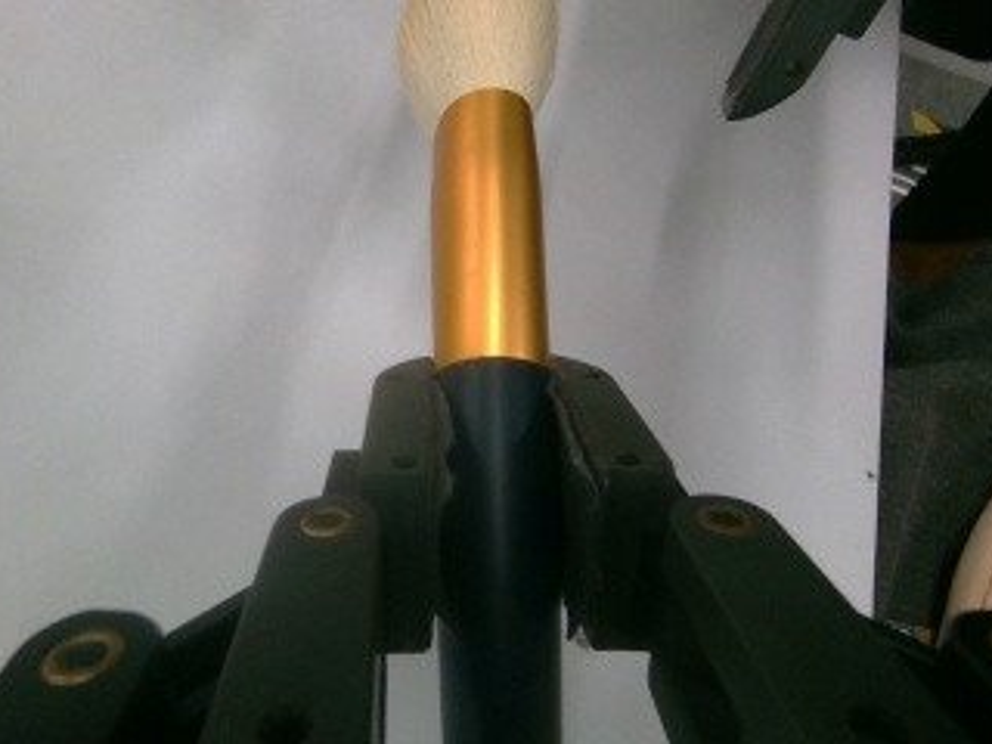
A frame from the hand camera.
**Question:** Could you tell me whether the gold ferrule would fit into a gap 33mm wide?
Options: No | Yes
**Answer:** Yes

